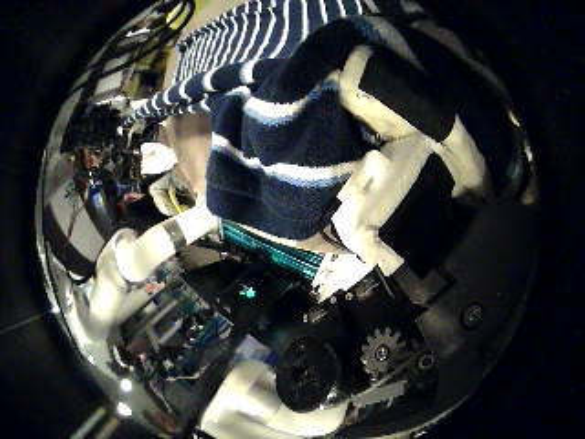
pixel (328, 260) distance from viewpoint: 28.8 cm.
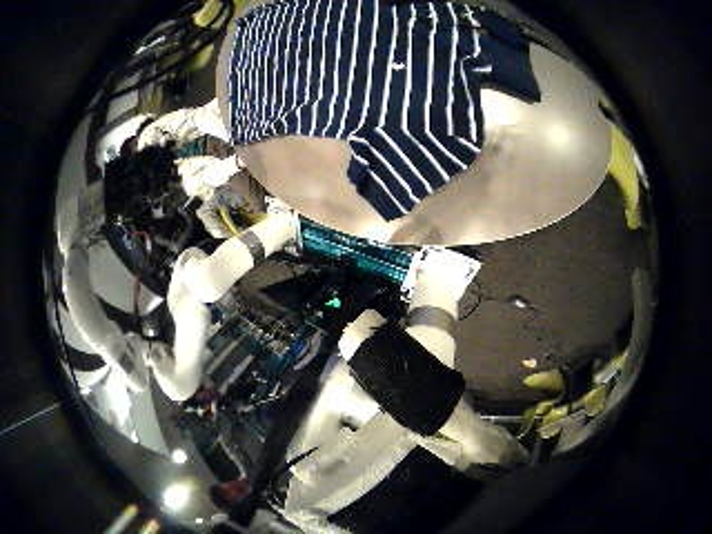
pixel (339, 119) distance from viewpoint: 20.8 cm.
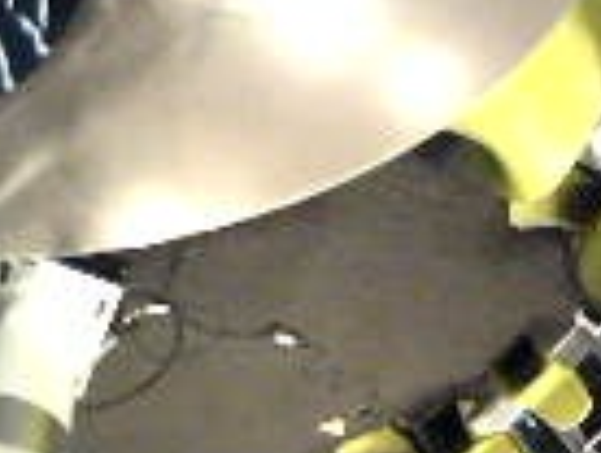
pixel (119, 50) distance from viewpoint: 17.1 cm.
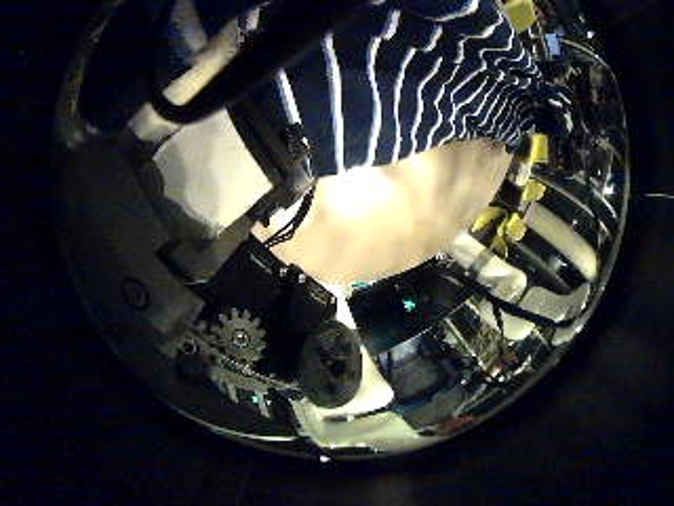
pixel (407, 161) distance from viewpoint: 19.9 cm.
